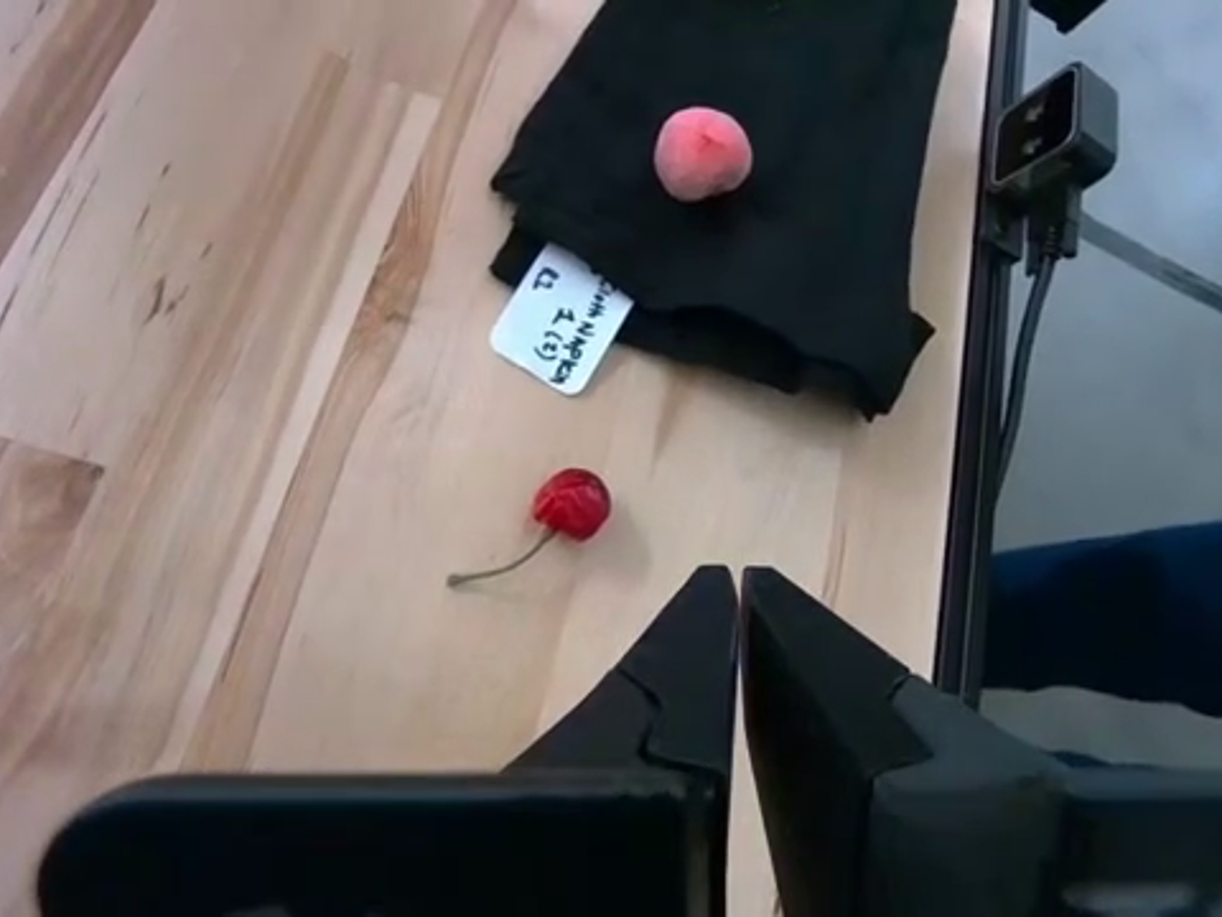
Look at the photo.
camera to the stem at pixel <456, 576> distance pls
251 mm

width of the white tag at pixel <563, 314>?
36 mm

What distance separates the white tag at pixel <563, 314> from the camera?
280 mm

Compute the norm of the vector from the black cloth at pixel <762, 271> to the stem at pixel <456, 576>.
148 mm

